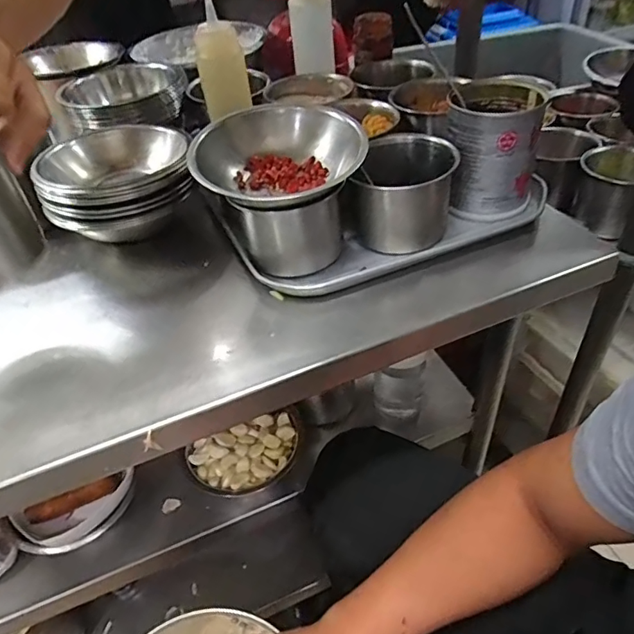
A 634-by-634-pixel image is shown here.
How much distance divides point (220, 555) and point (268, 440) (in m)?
0.401

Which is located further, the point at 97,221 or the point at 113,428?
the point at 97,221

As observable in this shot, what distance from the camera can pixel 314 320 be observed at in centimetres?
48.4

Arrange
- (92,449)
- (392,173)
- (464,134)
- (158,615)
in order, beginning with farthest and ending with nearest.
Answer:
(158,615), (392,173), (464,134), (92,449)

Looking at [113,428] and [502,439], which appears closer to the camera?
[113,428]

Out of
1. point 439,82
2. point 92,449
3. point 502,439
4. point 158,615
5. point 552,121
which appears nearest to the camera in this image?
point 92,449

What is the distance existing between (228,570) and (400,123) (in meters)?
0.842

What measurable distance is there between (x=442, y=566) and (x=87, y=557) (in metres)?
0.499

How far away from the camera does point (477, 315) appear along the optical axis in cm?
48.1

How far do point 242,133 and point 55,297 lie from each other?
26.8cm

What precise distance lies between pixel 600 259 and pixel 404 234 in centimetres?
19.8

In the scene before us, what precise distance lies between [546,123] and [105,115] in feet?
2.190

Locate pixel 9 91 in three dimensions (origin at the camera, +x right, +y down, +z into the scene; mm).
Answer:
(-247, -181, 416)

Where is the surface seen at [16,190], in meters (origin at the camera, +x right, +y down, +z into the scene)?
(-0.244, -0.102, 0.415)

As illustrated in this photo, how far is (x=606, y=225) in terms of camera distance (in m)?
0.690

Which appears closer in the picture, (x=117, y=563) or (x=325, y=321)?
(x=325, y=321)

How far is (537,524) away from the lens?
0.435 metres

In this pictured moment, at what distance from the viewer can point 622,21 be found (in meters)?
1.885

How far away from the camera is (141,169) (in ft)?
2.113

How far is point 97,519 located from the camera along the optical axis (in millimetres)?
647

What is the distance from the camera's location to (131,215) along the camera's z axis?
1.807 ft

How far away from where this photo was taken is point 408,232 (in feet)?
1.760

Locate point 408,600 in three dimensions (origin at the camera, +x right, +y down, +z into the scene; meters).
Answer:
(0.085, 0.263, 0.450)
